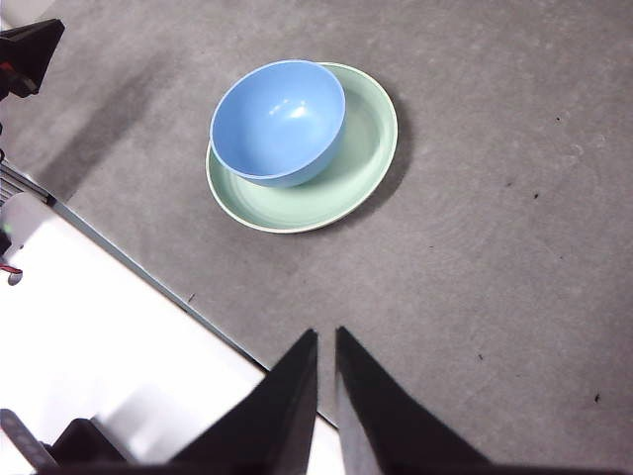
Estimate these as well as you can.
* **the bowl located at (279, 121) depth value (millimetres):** 472
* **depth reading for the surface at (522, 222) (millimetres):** 381
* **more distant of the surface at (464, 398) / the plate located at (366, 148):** plate located at (366, 148)
